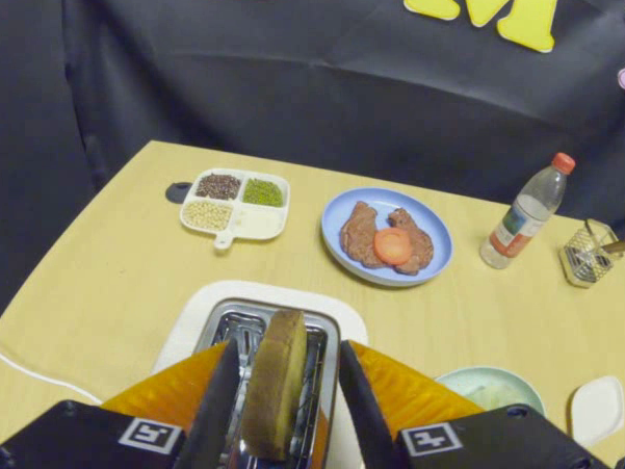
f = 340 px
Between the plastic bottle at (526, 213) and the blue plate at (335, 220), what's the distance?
about 29.6 cm

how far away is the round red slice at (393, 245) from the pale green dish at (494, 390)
about 27.5 cm

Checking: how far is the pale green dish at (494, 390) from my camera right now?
about 30.5 cm

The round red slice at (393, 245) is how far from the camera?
about 47.5 cm

